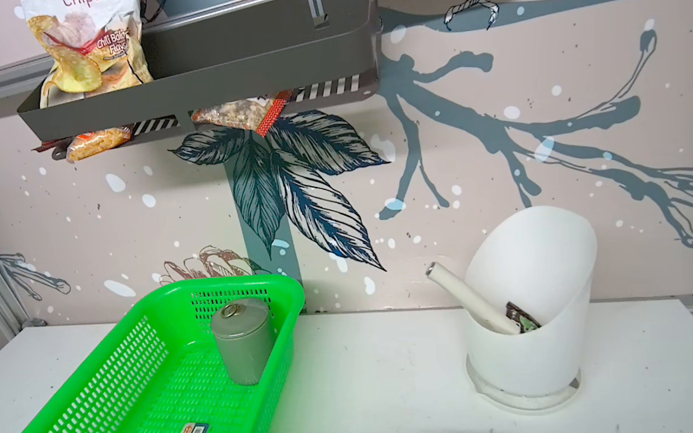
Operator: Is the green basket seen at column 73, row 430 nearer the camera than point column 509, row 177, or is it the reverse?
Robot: The green basket seen at column 73, row 430.
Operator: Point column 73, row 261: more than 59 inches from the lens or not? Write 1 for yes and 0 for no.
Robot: 0
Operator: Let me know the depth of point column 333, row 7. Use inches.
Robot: 17.9 inches.
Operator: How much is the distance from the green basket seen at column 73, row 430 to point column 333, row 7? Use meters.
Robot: 0.532 meters.
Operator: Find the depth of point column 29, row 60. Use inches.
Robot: 20.9 inches.
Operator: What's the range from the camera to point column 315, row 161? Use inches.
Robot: 24.0 inches.
